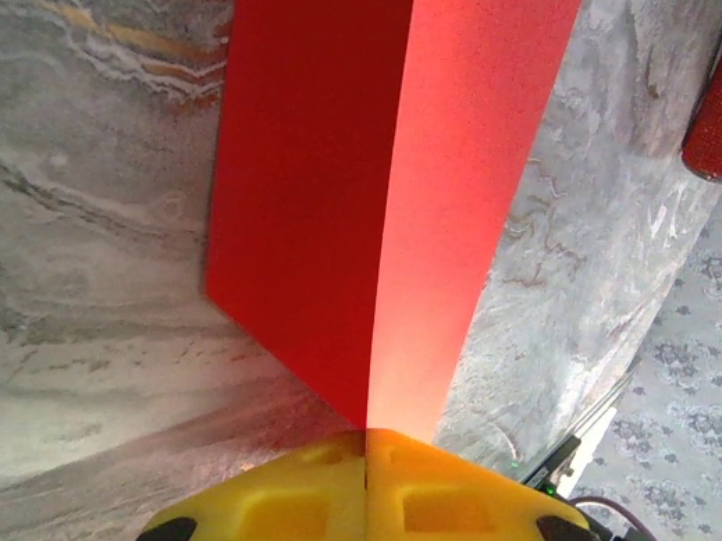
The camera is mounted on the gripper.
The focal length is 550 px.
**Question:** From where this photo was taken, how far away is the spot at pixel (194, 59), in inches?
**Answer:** 2.7

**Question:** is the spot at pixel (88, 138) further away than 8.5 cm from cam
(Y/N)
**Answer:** N

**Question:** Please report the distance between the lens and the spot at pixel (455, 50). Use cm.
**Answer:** 8.1

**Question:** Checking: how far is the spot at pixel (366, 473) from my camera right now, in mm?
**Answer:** 74

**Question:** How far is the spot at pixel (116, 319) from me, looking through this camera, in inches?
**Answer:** 3.1

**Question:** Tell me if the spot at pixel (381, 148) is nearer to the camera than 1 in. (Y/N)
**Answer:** N

